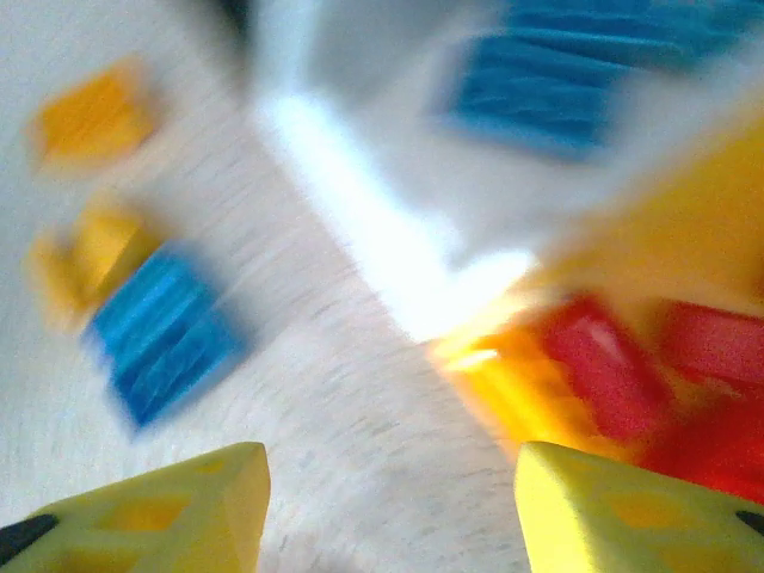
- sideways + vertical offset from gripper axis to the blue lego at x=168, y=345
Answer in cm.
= 10.1 left, then 4.5 down
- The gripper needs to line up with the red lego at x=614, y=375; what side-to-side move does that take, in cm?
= 7.7 right
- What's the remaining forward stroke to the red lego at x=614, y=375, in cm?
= 6.2
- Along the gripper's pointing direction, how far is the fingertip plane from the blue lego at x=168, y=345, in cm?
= 11.3
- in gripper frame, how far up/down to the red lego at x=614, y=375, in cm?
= 2.4 down
